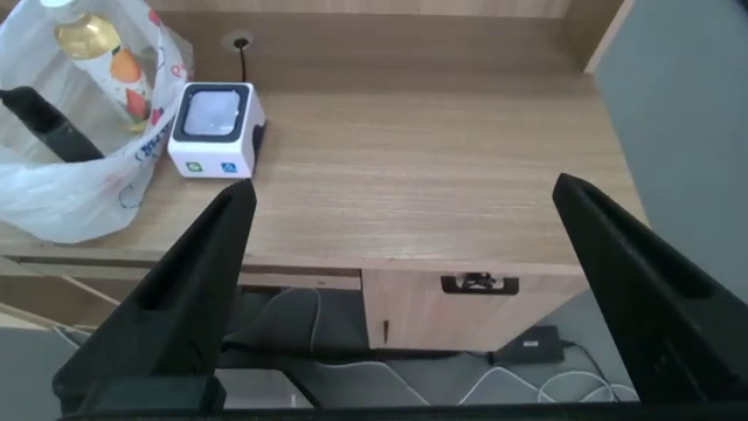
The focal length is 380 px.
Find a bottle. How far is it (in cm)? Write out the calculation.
Location: (87, 35)
Endpoints: (85, 71), (121, 39)
Span in pixels = √((121 − 85)² + (71 − 39)²) = 48 px
Actual span ≈ 5.7 cm
Depth = focal length × actual span / span in pixels = 380 × 5.7 / 48 = 45.1 cm
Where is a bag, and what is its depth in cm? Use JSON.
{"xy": [71, 202], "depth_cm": 41.3}
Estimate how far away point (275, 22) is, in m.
0.66
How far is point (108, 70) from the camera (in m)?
0.46
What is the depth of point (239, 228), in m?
0.11
